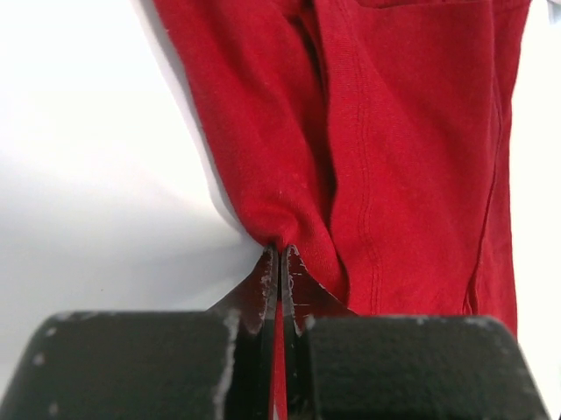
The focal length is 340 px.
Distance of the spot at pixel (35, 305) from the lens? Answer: 10.1 cm
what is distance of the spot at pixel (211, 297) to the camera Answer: 13.4 cm
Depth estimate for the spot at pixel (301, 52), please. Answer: 14.5 cm
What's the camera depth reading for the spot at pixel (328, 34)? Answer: 14.7 cm
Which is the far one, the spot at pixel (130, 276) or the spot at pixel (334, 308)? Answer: the spot at pixel (130, 276)
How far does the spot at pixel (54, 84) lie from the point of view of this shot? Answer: 9.7 cm
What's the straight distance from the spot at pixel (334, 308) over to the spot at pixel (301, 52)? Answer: 11.2 cm
